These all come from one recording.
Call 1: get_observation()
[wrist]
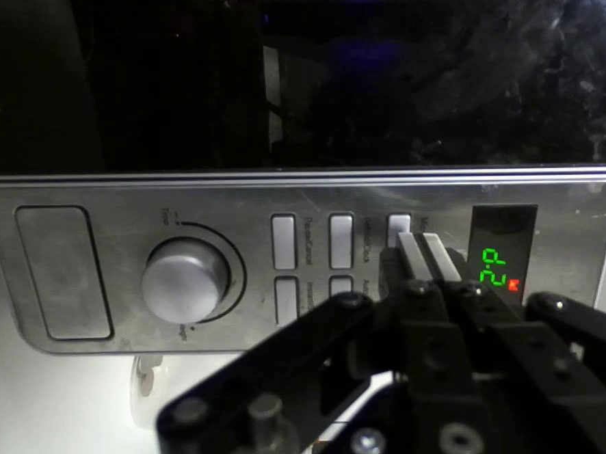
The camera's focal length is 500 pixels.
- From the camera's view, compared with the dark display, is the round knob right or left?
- left
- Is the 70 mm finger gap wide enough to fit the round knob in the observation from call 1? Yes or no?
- yes
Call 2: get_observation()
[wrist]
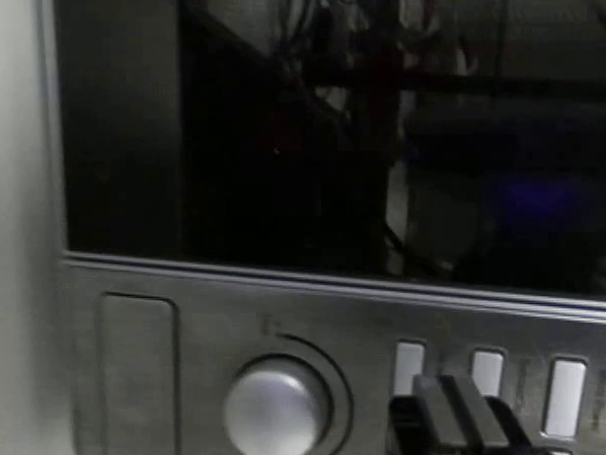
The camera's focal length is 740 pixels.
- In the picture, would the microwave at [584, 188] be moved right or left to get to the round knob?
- left
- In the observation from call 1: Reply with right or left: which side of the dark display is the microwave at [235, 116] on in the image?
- left
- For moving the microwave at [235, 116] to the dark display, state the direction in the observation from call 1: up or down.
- down
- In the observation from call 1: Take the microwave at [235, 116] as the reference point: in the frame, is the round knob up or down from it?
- down
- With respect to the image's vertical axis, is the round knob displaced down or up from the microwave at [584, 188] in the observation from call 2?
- down
